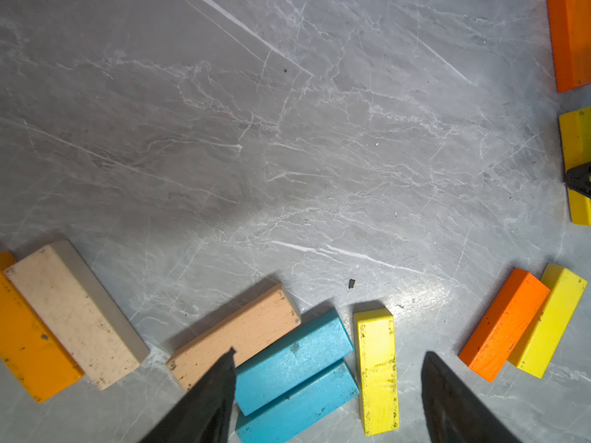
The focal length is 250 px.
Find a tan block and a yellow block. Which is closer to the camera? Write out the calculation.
Tan block: pixel (239, 334), depth ≈ 17.4 cm
Yellow block: pixel (376, 369), depth ≈ 19.6 cm
Compare the depths: 17.4 < 19.6
Answer: tan block
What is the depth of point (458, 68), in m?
0.197
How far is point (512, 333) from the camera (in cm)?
21.4
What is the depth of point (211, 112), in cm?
17.1
